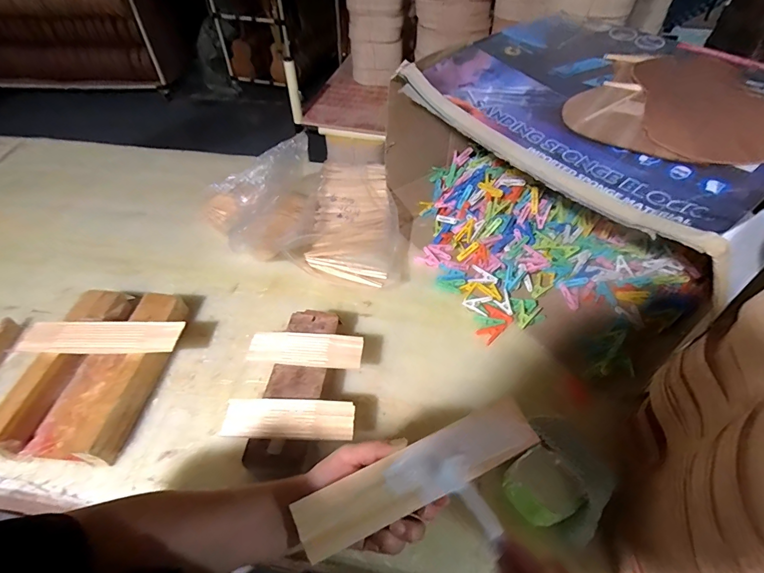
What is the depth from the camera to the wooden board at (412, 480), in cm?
36.5
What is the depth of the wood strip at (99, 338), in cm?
62.8
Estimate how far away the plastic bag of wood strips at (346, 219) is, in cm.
83.7
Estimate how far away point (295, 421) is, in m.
0.524
